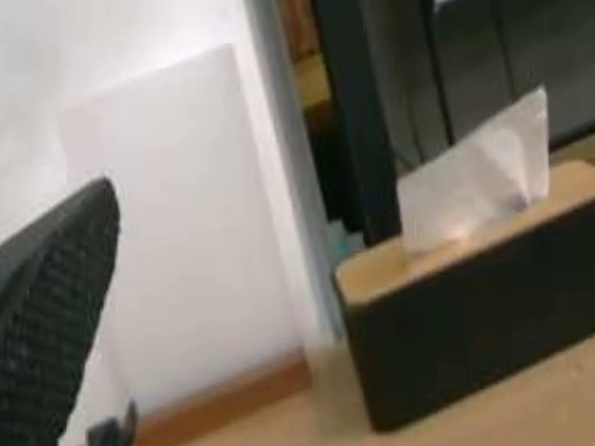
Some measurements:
Query: How much distance separates the camera from the tissue box at [495, 292], in millimeters?
Result: 526mm.
Query: Determine whether the spot at [506, 159] is located at a distance greater than 1100mm from the camera. (Y/N)
Result: N.
Query: Please tell me the depth of the spot at [439, 96] as seen from the camera. (in millimeters)
Result: 2655mm.
Query: Compute the depth of the spot at [541, 388] in camera coordinates. (in millimeters)
Result: 506mm.
Query: Estimate the distance from the camera to the spot at [461, 185]. (in millimeters)
Result: 568mm.
